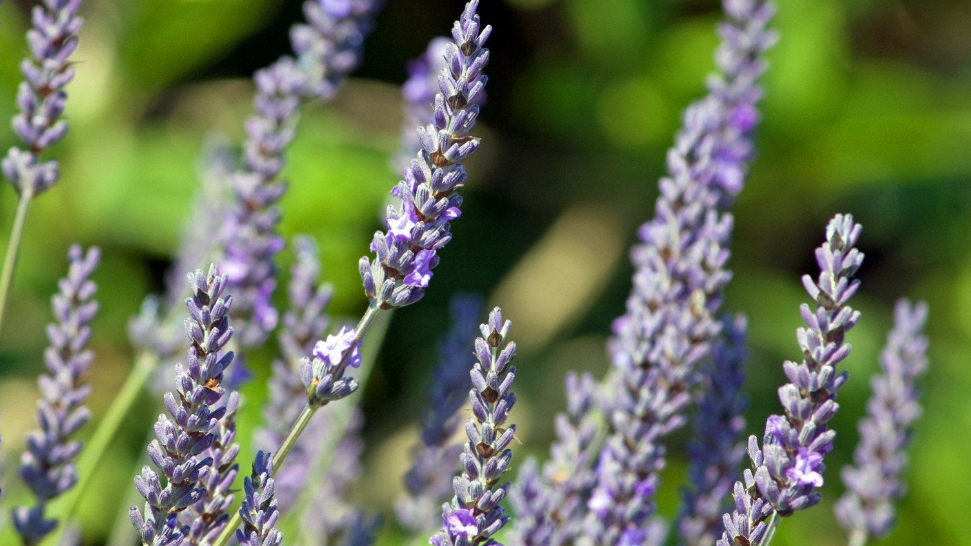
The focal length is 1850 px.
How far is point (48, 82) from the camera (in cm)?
33.7
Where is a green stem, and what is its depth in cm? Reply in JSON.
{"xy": [6, 282], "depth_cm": 32.8}
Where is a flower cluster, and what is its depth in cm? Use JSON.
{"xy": [60, 396], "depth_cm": 34.3}
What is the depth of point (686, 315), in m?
0.347
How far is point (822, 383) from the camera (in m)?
0.286
